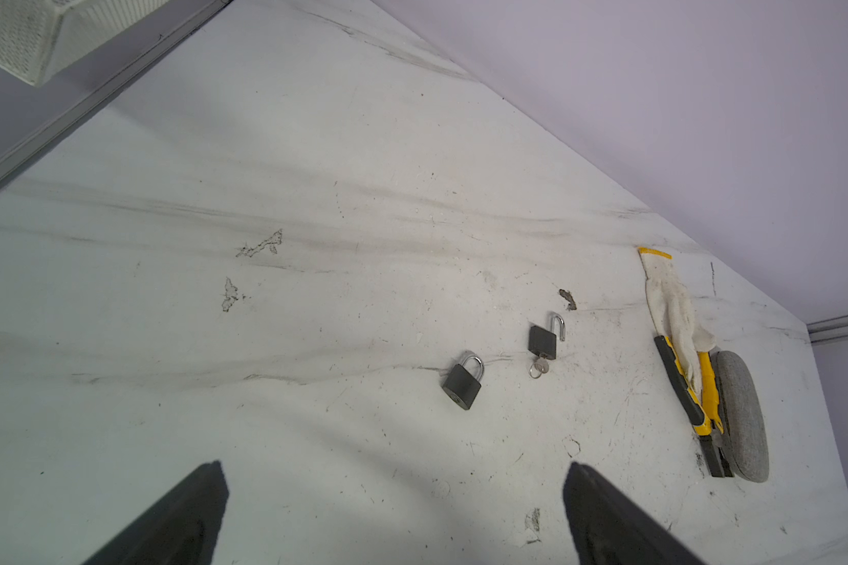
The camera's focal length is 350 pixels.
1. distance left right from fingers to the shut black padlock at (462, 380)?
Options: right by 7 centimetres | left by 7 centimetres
right by 7 centimetres
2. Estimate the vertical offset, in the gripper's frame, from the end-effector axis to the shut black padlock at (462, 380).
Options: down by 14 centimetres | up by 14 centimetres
down by 14 centimetres
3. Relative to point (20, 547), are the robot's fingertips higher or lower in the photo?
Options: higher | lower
higher
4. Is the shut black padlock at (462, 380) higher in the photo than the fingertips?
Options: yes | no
yes
